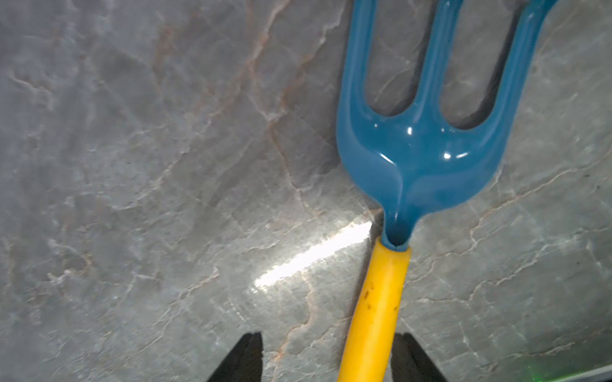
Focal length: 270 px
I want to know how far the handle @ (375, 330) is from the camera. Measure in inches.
5.0 in
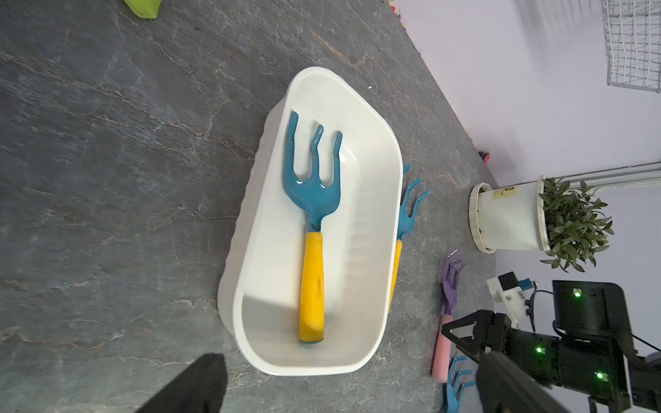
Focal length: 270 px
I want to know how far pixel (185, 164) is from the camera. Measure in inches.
8.9 in
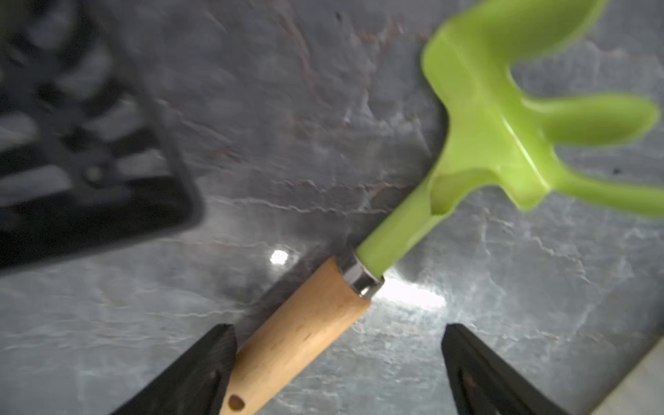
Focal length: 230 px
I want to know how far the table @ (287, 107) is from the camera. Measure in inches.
3.1 in
